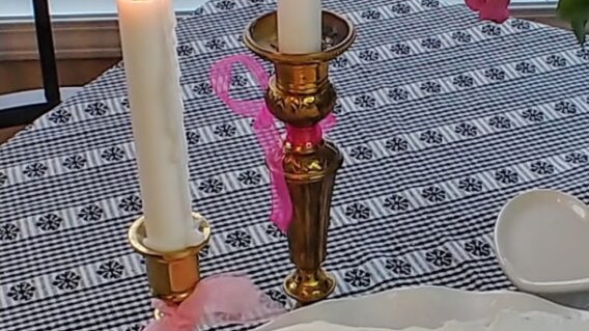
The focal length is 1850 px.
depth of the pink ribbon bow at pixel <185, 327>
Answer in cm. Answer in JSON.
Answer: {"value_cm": 92.4}
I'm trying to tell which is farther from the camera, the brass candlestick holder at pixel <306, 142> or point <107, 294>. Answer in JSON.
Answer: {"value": "point <107, 294>"}
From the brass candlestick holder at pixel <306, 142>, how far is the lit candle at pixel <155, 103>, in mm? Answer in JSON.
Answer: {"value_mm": 120}
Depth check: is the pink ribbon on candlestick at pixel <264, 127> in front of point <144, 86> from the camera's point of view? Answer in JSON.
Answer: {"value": false}
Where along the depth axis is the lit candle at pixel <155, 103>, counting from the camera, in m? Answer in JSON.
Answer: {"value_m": 0.829}
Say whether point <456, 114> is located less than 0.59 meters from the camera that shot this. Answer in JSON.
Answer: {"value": false}
